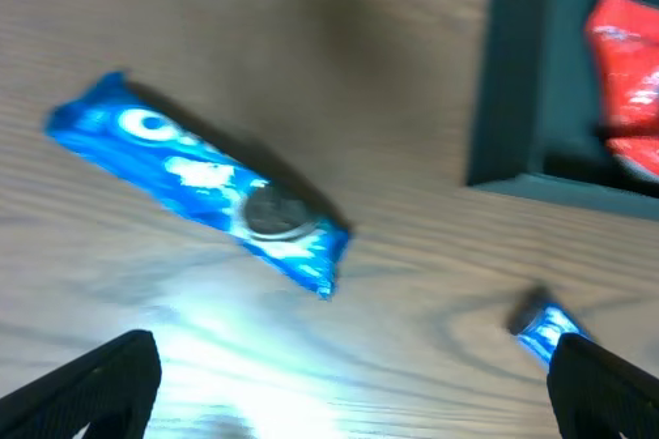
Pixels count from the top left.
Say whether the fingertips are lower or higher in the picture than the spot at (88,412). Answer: higher
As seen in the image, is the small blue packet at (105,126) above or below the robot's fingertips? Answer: above
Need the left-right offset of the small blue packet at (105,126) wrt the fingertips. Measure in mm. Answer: 133 mm to the left
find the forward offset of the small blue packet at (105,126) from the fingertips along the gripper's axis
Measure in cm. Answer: 15.3 cm
